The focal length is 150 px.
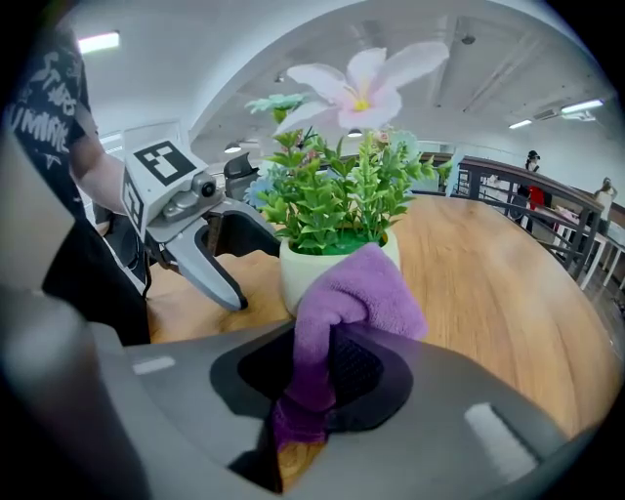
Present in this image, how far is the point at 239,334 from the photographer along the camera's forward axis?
0.07m

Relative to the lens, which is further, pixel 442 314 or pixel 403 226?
pixel 403 226

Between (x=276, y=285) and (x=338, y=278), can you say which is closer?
(x=338, y=278)

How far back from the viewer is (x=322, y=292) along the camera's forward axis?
0.320 ft

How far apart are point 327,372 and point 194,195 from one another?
20.0cm

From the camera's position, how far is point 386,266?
0.314 ft

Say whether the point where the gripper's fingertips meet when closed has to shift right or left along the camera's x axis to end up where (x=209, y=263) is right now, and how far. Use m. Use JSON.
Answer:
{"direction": "left", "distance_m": 0.088}

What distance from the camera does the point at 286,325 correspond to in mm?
88

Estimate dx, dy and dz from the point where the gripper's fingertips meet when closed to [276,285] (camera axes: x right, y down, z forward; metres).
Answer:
(-0.047, 0.001, 0.096)

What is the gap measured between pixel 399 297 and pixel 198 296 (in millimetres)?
267

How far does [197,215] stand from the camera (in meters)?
0.13

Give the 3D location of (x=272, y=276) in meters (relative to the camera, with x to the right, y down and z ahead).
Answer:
(-0.065, 0.045, 0.221)

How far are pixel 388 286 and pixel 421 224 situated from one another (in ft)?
1.10

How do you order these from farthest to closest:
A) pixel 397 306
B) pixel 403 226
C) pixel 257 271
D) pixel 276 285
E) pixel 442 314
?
pixel 403 226 > pixel 257 271 > pixel 276 285 > pixel 442 314 > pixel 397 306

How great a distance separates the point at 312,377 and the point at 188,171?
217 millimetres

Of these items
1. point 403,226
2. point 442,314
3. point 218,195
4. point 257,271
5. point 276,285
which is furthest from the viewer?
point 403,226

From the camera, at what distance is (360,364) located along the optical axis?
2.51 inches

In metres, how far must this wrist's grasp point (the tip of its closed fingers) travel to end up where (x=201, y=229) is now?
0.13

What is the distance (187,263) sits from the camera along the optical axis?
0.10 m

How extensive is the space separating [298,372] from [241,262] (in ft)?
0.78

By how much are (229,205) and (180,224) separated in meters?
0.07

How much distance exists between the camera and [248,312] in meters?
0.16

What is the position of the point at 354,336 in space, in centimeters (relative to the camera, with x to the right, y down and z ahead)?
(2.2, 5.0, 7.5)

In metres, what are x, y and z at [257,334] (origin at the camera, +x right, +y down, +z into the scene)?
(-0.032, 0.049, 0.073)

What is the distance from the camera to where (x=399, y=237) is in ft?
0.92

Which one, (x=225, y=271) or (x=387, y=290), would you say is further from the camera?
(x=225, y=271)

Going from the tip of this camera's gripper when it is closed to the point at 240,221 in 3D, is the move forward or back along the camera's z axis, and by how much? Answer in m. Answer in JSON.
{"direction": "forward", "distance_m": 0.068}
